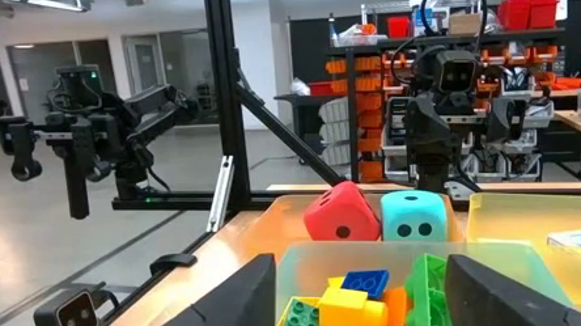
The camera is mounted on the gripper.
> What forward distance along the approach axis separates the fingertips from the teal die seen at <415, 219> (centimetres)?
To be level with the teal die seen at <415, 219>, the gripper must still advance 38.1 centimetres.
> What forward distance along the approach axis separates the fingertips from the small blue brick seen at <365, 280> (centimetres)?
To be level with the small blue brick seen at <365, 280>, the gripper must still advance 24.9 centimetres.
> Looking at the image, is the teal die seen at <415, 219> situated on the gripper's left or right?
To bring the tool in line with the teal die seen at <415, 219>, nudge it right.
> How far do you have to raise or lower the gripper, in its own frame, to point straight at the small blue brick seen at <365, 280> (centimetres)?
The up/down move of the end effector in its own frame that lines it up with the small blue brick seen at <365, 280> is 15.1 centimetres down.
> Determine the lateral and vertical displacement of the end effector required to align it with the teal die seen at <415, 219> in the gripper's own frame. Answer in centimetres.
To line the gripper up with the teal die seen at <415, 219> in its own frame, it should move 9.7 centimetres right and 14.4 centimetres down.
